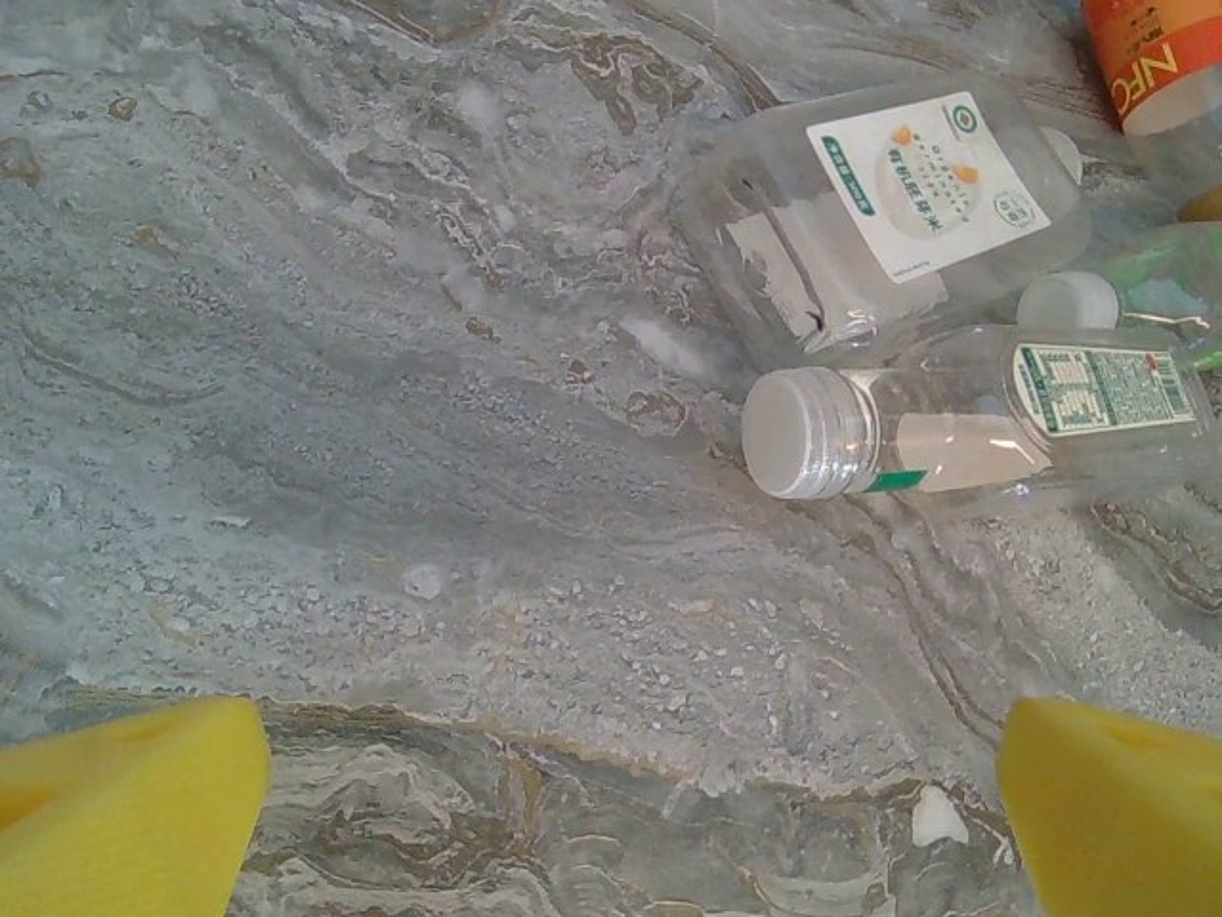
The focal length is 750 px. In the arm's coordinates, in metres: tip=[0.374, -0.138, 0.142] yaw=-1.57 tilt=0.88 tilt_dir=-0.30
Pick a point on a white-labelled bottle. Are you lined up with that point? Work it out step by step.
White-labelled bottle: pixel (999, 419)
Going straight down, the gripper lands at: (478, 750)
Gap right in the image ≈ 0.143 m
Gap up in the image ≈ 0.094 m
Image right, in the arm's axes = (cos(yaw), sin(yaw)) = (cos(-1.57), sin(-1.57)) = (0.001, -1.000)
Image up, in the arm's axes = (-sin(yaw), cos(yaw)) = (1.000, 0.001)
Move = gap right * image right + gap up * image up = 0.143 * (0.001, -1.000) + 0.094 * (1.000, 0.001) = (0.094, -0.143) m
New position = tip + move = (0.374, -0.138) + (0.094, -0.143) = (0.468, -0.281) m
Distance to move = sqrt(0.094^2 + (-0.143)^2) = 0.171 m
Lined up (within 0.02 m)? 0.171 >= 0.02, so no
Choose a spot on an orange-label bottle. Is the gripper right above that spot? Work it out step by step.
Orange-label bottle: pixel (1152, 42)
Going straight down, the gripper lands at: (478, 750)
Gap right in the image ≈ 0.298 m
Gap up in the image ≈ 0.325 m
Image right, in the arm's axes = (cos(yaw), sin(yaw)) = (cos(-1.57), sin(-1.57)) = (0.001, -1.000)
Image up, in the arm's axes = (-sin(yaw), cos(yaw)) = (1.000, 0.001)
Move = gap right * image right + gap up * image up = 0.298 * (0.001, -1.000) + 0.325 * (1.000, 0.001) = (0.325, -0.298) m
New position = tip + move = (0.374, -0.138) + (0.325, -0.298) = (0.699, -0.436) m
Distance to move = sqrt(0.325^2 + (-0.298)^2) = 0.441 m
Lined up (within 0.02 m)? 0.441 >= 0.02, so no
